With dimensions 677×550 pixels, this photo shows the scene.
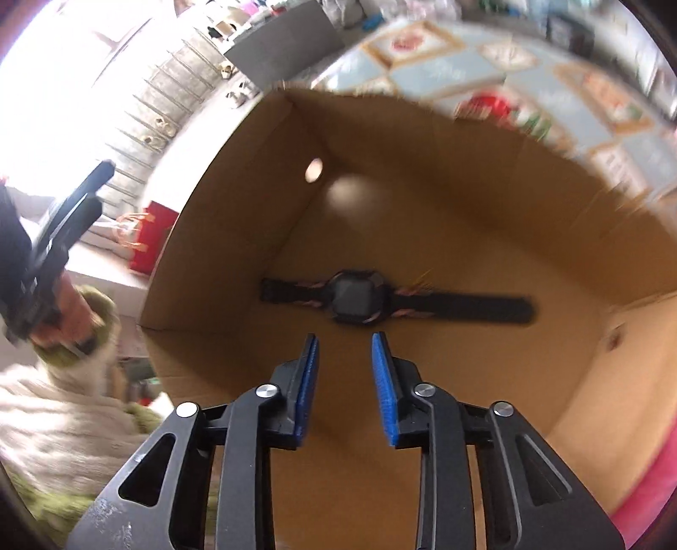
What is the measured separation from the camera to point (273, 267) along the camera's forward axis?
0.659ft

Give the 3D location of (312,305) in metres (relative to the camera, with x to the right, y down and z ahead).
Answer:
(-0.023, 0.019, 0.181)

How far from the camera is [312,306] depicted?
18.2 centimetres

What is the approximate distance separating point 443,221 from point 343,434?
15.8 cm

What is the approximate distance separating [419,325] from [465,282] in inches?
1.53

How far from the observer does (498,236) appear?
14.1 centimetres

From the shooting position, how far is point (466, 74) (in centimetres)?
17.8

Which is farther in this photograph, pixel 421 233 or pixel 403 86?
pixel 403 86

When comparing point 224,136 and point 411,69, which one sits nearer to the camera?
point 411,69

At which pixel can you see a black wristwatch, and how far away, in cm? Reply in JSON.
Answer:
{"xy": [381, 303], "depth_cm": 15.5}

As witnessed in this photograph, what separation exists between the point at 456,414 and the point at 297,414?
0.152ft

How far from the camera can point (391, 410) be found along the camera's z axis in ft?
0.24

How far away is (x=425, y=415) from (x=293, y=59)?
1425 mm

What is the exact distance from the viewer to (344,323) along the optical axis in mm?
170

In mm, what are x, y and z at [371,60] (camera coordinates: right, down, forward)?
(31, -260, 229)

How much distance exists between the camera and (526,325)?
12.6 cm

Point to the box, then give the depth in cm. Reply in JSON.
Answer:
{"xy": [466, 237], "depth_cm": 15.0}

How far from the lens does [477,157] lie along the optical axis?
0.335ft
